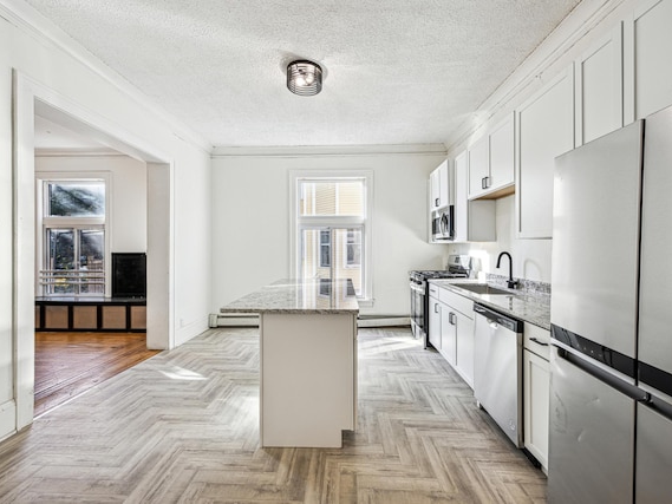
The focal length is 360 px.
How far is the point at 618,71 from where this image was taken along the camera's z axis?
1783 millimetres

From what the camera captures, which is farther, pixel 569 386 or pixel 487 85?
pixel 487 85

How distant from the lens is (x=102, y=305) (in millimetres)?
5042

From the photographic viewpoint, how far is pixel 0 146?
7.26 feet

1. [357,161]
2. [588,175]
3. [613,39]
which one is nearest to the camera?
[588,175]

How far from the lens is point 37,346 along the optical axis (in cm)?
437

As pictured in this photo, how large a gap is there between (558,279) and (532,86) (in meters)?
2.12

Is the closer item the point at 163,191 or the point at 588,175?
the point at 588,175

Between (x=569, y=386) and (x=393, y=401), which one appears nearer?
(x=569, y=386)

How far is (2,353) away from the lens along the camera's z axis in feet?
7.28

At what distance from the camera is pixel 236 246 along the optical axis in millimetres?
5482

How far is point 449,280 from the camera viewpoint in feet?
13.4

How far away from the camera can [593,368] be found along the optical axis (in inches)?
51.7

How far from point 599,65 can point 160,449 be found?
3344 mm

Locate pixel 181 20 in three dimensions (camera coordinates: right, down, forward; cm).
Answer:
(-104, -155, 238)

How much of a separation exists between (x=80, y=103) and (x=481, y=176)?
11.5 feet

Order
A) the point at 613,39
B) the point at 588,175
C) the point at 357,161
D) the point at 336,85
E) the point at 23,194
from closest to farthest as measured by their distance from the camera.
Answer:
the point at 588,175, the point at 613,39, the point at 23,194, the point at 336,85, the point at 357,161

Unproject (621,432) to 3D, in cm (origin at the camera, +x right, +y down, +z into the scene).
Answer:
(92, 58, 114)

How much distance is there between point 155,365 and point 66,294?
115 inches

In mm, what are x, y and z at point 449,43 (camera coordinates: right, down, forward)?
(839, -1548, 2634)

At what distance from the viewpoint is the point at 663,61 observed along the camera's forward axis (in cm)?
154

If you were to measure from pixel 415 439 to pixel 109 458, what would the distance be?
1.84 m

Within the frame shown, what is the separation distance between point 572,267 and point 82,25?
3.32 metres
